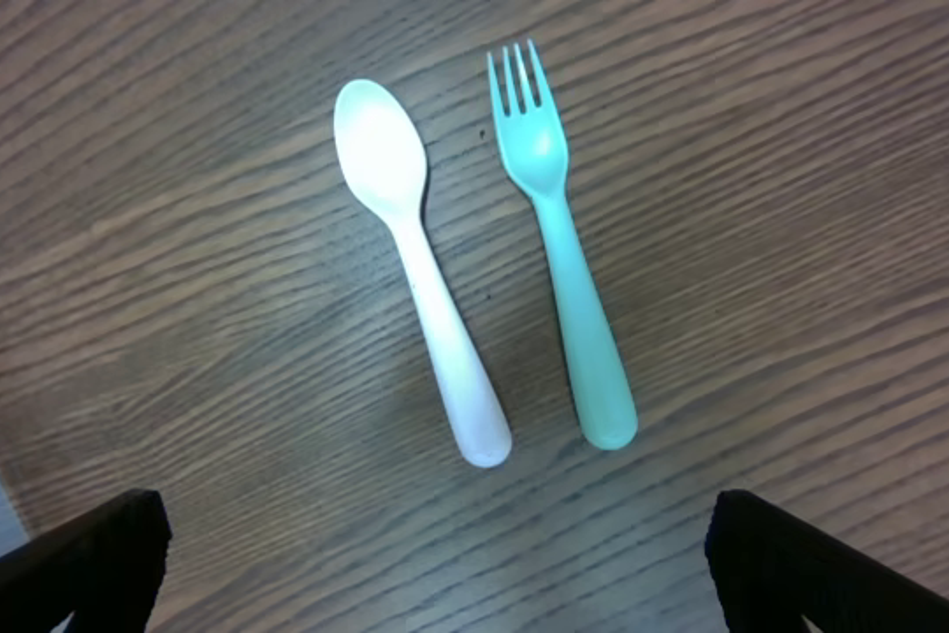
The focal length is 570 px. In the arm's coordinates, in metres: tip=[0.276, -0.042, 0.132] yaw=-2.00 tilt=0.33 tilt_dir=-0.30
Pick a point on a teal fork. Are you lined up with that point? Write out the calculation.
Teal fork: at (529, 129)
Going straight down, the gripper lands at: (445, 368)
Gap right in the image ≈ 0.032 m
Gap up in the image ≈ 0.094 m
Image right, in the arm's axes = (cos(yaw), sin(yaw)) = (cos(-2.00), sin(-2.00)) = (-0.416, -0.909)
Image up, in the arm's axes = (-sin(yaw), cos(yaw)) = (0.909, -0.416)
Move = gap right × image right + gap up × image up = 0.032 × (-0.416, -0.909) + 0.094 × (0.909, -0.416) = (0.072, -0.068) m
Goal = tip + move = (0.276, -0.042) + (0.072, -0.068) = (0.348, -0.110) m
Distance to move = √(0.072² + (-0.068)²) = 0.099 m
Lined up (within 0.02 m)? 0.099 ≥ 0.02, so no
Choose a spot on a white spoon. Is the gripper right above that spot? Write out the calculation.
White spoon: at (382, 150)
Going straight down, the gripper lands at: (445, 368)
Gap right in the image ≈ -0.025 m
Gap up in the image ≈ 0.085 m
Image right, in the arm's axes = (cos(yaw), sin(yaw)) = (cos(-2.00), sin(-2.00)) = (-0.416, -0.909)
Image up, in the arm's axes = (-sin(yaw), cos(yaw)) = (0.909, -0.416)
Move = gap right × image right + gap up × image up = -0.025 × (-0.416, -0.909) + 0.085 × (0.909, -0.416) = (0.088, -0.013) m
Goal = tip + move = (0.276, -0.042) + (0.088, -0.013) = (0.364, -0.055) m
Distance to move = √(0.088² + (-0.013)²) = 0.089 m
Lined up (within 0.02 m)? 0.089 ≥ 0.02, so no
